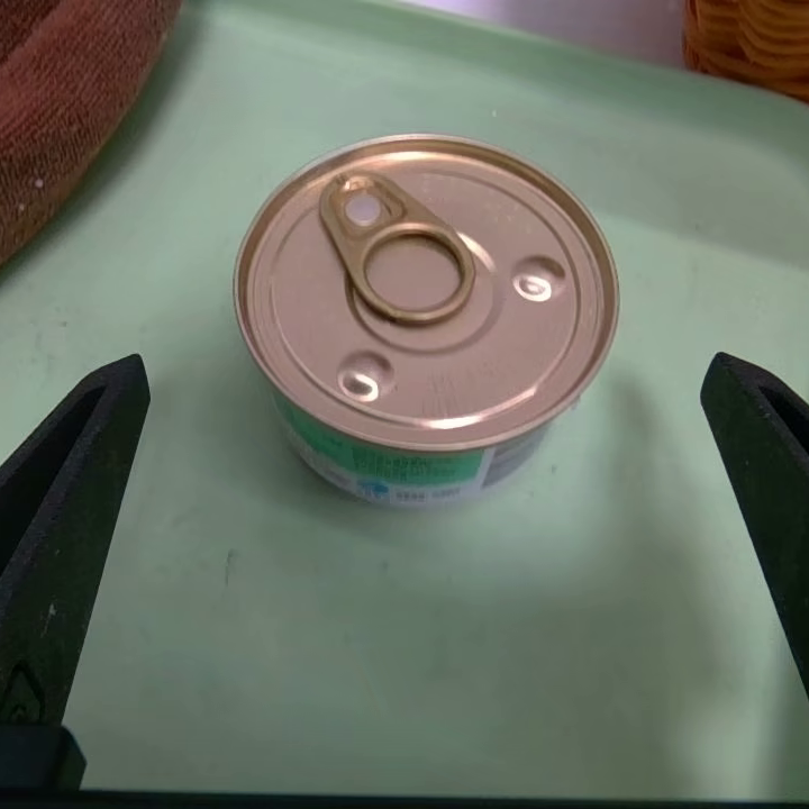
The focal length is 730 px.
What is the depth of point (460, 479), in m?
0.127
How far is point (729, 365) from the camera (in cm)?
11.1
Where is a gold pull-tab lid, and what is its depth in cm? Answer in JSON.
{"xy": [371, 215], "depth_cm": 13.4}
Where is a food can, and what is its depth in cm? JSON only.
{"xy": [426, 279], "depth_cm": 12.9}
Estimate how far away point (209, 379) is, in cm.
16.2
